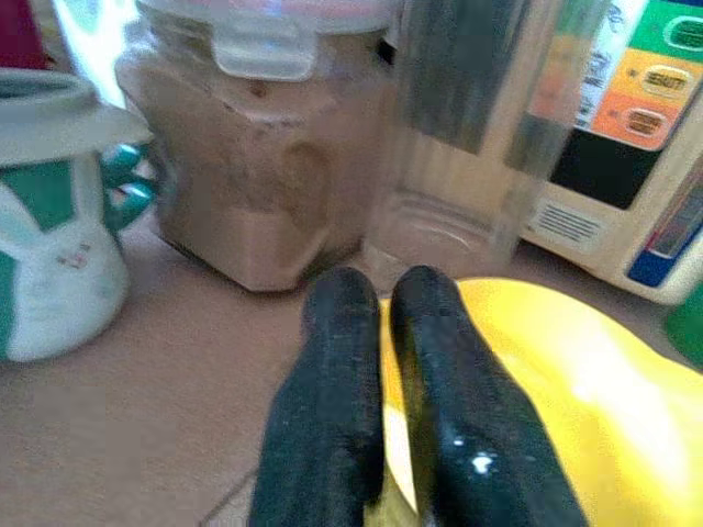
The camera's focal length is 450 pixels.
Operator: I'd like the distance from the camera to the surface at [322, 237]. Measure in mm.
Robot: 236mm
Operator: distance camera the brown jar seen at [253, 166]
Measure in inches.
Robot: 7.5in
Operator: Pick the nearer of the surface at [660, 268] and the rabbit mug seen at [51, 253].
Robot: the rabbit mug seen at [51, 253]
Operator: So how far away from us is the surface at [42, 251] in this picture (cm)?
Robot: 16.2cm
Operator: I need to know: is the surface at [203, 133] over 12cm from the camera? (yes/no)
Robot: yes
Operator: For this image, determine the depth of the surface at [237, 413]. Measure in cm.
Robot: 19.5cm
